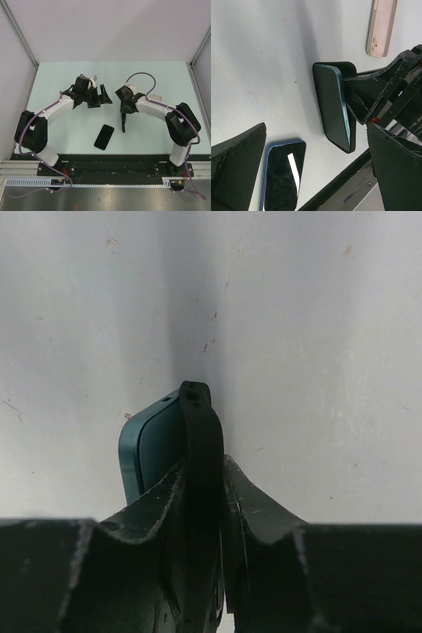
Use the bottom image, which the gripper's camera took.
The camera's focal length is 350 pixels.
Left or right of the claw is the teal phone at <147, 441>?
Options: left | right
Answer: left
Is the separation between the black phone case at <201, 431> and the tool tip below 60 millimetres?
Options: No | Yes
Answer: Yes
